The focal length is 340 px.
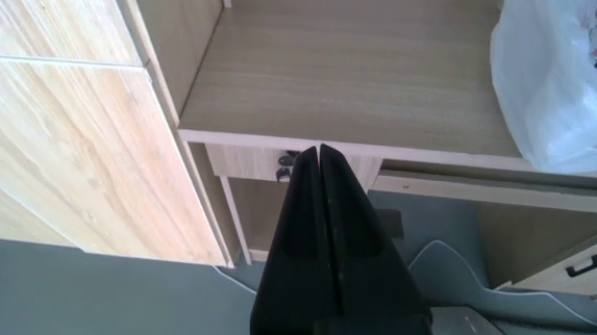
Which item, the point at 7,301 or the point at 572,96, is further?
the point at 7,301

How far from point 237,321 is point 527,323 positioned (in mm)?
886

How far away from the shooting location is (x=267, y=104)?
1.731ft

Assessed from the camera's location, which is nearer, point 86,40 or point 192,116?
point 86,40

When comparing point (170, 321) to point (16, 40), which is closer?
point (16, 40)

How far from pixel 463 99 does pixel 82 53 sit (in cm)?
54.1

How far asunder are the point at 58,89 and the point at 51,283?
0.906 meters

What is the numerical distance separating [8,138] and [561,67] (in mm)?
810

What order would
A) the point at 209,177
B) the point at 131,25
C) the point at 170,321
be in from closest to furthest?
the point at 131,25 → the point at 209,177 → the point at 170,321

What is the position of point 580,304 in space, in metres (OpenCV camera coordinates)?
(0.878, 0.427, 1.092)

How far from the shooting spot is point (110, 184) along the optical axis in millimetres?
649

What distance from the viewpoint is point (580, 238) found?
770 millimetres

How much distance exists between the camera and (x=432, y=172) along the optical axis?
59.3 cm

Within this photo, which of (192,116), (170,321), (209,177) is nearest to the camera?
(192,116)

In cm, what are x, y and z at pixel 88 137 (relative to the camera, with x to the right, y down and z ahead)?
(-33.6, -4.7, 52.9)

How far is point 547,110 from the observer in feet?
1.406

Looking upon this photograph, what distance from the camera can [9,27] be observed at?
371mm

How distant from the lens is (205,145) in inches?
21.60

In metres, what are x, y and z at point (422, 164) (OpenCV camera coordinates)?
(0.209, -0.004, 0.587)

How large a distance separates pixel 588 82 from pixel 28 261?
1.469 meters

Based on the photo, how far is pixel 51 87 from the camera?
0.443 meters

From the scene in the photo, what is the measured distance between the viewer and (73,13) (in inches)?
13.91

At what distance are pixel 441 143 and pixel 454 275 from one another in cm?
81.3
